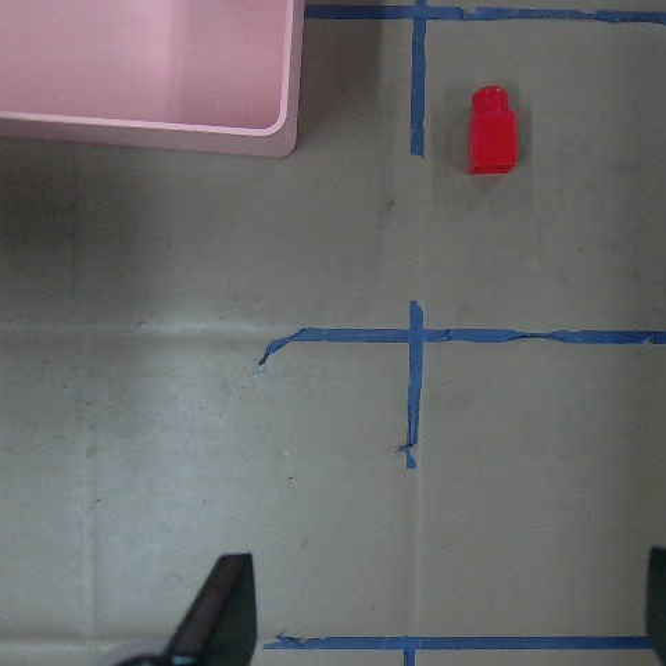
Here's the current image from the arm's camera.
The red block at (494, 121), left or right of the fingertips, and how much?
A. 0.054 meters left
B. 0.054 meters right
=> B
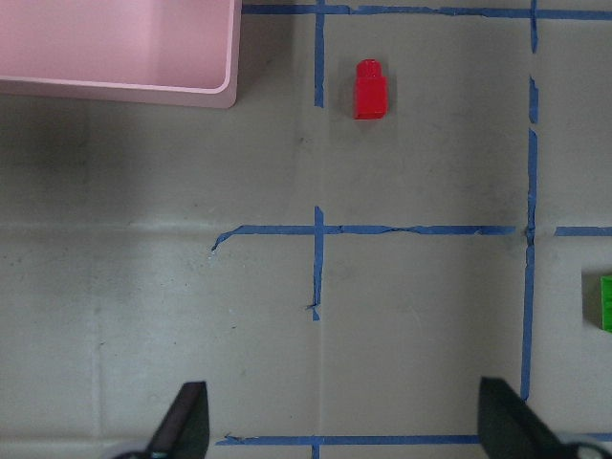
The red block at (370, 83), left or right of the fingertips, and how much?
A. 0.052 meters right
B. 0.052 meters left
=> A
